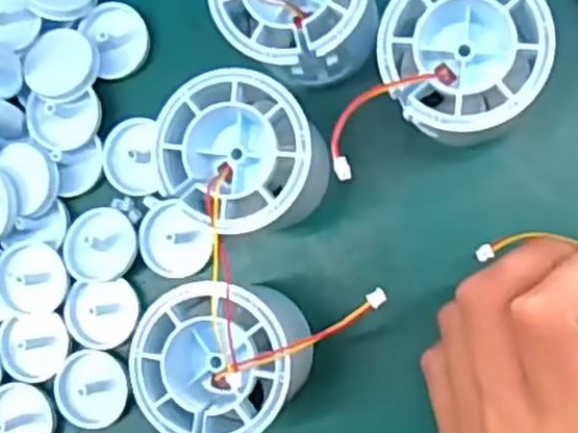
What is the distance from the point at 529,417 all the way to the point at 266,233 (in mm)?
129

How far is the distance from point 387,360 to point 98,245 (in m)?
0.125

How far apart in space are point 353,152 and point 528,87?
0.084 metres

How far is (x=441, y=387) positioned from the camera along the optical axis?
0.271m

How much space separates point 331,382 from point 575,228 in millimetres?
113

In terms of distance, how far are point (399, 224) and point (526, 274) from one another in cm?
6.9

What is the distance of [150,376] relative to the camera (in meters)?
0.263

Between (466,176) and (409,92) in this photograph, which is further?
(466,176)

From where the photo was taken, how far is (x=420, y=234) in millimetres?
300

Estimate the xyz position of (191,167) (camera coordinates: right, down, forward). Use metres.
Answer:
(-0.033, -0.017, 0.267)

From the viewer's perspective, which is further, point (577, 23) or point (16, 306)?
point (16, 306)

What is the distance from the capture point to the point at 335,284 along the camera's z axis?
302 millimetres

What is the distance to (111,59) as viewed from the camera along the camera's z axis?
0.321 meters

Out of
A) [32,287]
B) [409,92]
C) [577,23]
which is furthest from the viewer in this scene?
[32,287]

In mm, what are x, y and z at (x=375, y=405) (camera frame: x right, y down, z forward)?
(35, 75, 303)

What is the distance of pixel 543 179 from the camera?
0.295m

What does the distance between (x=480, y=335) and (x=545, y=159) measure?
0.288ft

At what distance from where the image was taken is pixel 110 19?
0.323 meters

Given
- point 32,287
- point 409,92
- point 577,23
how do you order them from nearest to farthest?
point 409,92 → point 577,23 → point 32,287

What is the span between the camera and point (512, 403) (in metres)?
0.234

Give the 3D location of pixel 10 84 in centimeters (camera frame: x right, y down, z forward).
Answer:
(-11.2, -5.3, 31.8)

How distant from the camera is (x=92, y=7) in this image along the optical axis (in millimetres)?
325
